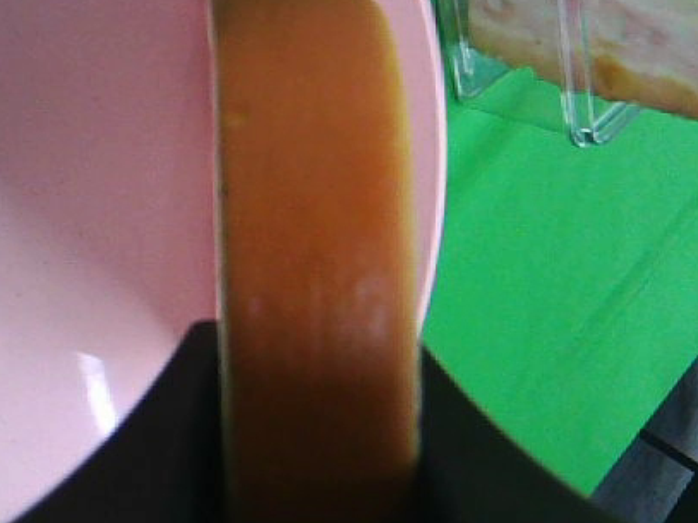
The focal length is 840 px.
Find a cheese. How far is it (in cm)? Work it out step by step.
Position in the image: (318, 230)
Endpoints: (222, 278), (414, 273)
Apparent span = √((414 − 222)² + (278 − 273)²) = 192 px
Real span ≈ 1.7 cm
Depth = focal length × real span ÷ apparent span = 840 × 1.7 ÷ 192 = 7.4 cm
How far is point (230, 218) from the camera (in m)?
0.072
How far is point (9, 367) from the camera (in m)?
0.176
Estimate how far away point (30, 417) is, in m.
0.181
